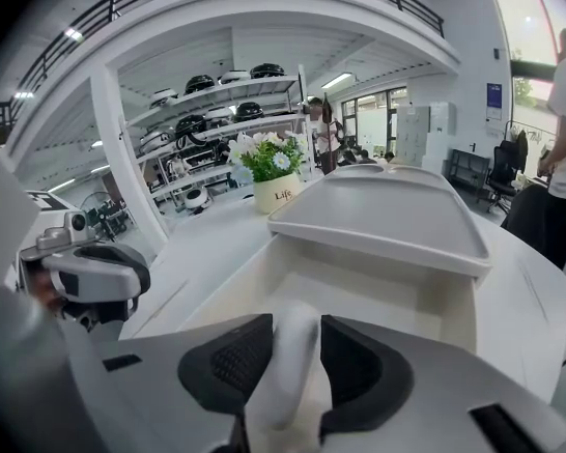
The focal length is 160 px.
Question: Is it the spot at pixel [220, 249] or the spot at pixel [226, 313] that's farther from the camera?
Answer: spot at pixel [220, 249]

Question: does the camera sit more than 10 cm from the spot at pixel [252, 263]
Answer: yes

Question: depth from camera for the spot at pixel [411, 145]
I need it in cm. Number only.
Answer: 265.2

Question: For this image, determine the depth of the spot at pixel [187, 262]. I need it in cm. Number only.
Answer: 27.0

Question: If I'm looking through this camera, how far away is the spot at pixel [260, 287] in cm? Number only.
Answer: 14.2

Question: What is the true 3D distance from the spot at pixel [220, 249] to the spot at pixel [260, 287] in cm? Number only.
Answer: 17.6

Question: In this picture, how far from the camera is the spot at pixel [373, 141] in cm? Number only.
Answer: 408.3

